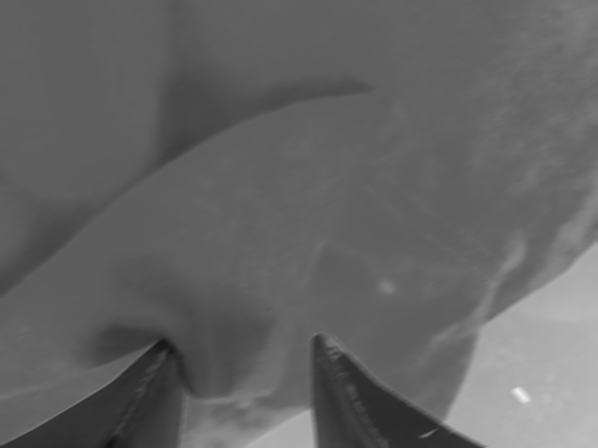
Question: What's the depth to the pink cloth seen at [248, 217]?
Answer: Estimated at 5.7in.

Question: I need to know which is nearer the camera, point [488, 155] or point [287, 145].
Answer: Point [287, 145] is closer to the camera.

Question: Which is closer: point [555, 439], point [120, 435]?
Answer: Point [120, 435], it seems.

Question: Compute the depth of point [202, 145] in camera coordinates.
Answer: The depth is 5.7in.

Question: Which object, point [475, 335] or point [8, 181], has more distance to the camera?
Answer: Farther: point [475, 335]

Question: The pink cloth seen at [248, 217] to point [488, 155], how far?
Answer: Close to 3.3in.

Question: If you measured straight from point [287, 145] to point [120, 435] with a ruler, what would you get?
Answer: Estimated: 3.4in.

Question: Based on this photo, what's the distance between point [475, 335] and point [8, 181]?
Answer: Straight line: 5.4in.

